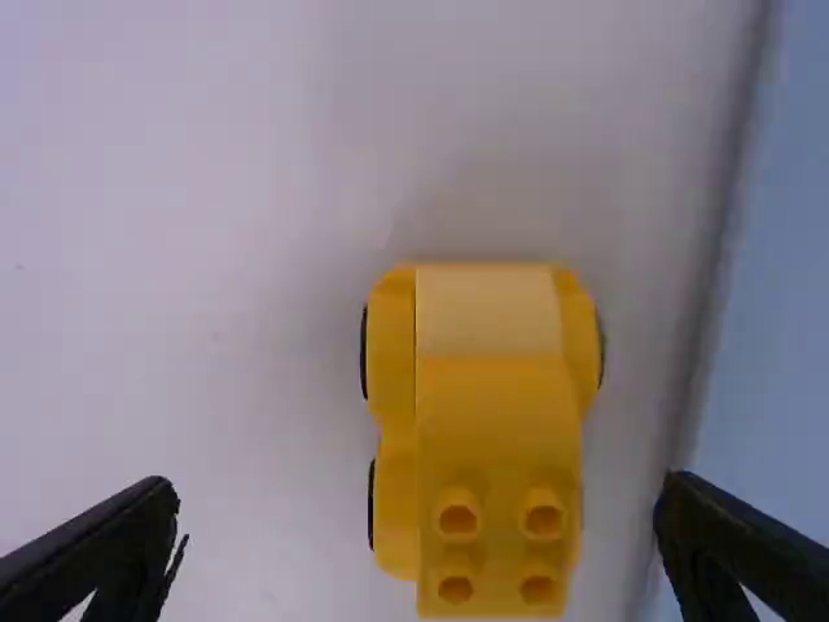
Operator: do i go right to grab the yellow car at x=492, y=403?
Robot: Yes
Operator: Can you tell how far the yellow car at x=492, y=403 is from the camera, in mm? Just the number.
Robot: 95
